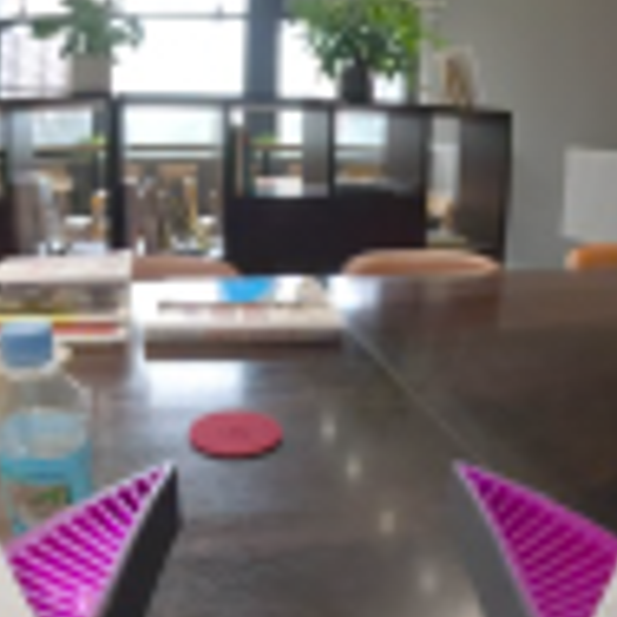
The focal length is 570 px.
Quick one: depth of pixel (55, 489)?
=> Around 0.29 m.
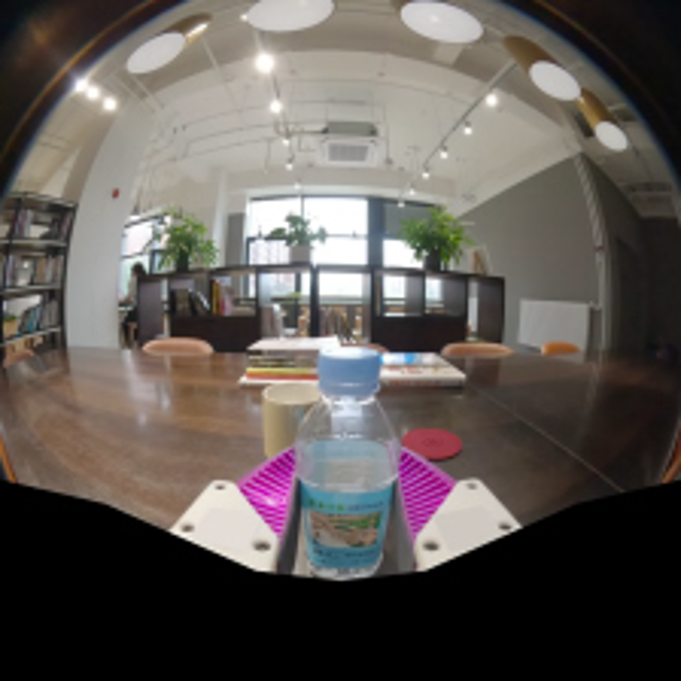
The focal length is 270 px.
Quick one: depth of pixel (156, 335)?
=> Around 2.02 m.
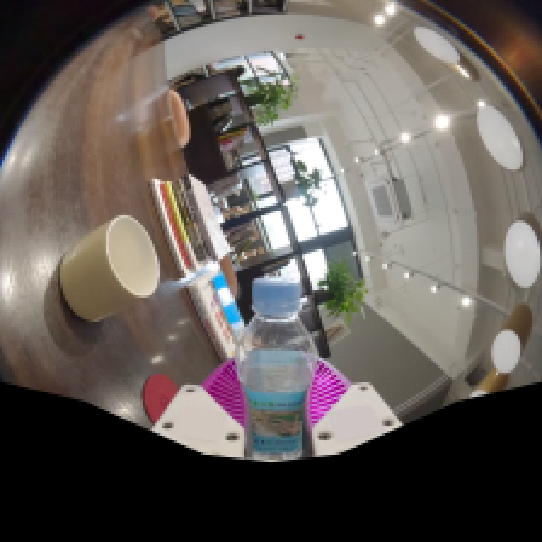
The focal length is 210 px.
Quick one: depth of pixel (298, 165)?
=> Around 1.74 m.
